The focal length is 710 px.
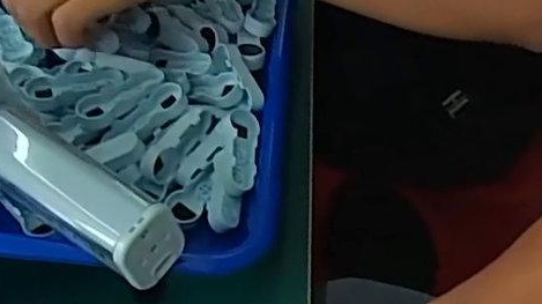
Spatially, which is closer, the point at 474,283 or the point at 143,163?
the point at 474,283

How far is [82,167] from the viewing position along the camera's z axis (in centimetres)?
30.5

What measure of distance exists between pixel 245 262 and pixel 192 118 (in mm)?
91

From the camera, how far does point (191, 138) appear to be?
1.255 ft

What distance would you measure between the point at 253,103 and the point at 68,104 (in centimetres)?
9.8

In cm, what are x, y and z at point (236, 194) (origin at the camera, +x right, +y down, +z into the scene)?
(-1.7, 2.2, 36.1)

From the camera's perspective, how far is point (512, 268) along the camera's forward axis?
30.4cm

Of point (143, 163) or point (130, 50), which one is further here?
point (130, 50)

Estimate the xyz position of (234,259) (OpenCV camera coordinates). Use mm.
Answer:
(-17, 49, 326)

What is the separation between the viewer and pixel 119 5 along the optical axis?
36.8 cm

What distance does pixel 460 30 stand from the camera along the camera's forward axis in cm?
40.0

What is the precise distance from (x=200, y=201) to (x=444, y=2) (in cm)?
17.0

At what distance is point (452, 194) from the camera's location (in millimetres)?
795

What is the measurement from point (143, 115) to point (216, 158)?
0.045 meters

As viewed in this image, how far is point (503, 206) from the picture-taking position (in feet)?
2.668

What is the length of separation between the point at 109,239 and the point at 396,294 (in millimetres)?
237

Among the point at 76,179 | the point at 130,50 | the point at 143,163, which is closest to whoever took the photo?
the point at 76,179

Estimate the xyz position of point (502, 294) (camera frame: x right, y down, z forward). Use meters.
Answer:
(0.097, 0.060, 0.294)

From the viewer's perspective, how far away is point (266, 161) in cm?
36.9

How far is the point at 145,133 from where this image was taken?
1.229ft

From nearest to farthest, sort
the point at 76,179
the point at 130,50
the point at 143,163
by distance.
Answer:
the point at 76,179
the point at 143,163
the point at 130,50

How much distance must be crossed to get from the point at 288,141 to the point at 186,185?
0.198 ft

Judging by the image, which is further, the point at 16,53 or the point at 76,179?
the point at 16,53
